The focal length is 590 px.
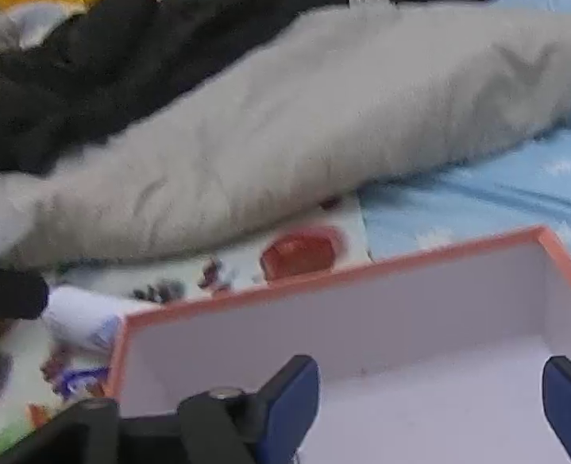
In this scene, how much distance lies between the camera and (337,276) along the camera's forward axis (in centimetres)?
44.0

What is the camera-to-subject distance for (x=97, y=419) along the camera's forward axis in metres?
0.088

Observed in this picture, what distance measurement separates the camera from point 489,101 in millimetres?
683

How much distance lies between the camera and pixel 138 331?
45.9 centimetres

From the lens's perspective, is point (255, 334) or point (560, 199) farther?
point (560, 199)

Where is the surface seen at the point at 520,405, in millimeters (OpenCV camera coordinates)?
(182, 141, 429)

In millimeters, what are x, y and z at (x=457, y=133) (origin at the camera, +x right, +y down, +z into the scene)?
(203, -118, 678)

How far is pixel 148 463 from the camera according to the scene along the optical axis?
90mm

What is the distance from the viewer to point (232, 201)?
2.181 ft

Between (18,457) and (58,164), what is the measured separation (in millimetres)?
769

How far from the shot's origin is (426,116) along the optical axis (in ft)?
2.166

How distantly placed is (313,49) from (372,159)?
26.6 centimetres

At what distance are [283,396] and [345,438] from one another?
37.2 cm

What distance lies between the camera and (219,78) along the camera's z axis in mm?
840

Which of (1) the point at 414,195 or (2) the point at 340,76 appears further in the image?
(2) the point at 340,76

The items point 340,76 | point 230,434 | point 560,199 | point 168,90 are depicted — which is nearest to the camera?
point 230,434

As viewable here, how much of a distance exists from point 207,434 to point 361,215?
1.962ft

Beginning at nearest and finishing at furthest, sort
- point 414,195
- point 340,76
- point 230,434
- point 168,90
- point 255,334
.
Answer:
point 230,434 < point 255,334 < point 414,195 < point 340,76 < point 168,90

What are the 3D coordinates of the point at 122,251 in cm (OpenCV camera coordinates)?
(-19.5, 2.3, 68.5)

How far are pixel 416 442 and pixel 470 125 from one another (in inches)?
15.98

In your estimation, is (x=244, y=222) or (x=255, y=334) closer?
(x=255, y=334)

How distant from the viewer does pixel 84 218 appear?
68.1 centimetres

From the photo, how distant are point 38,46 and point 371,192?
2.201ft
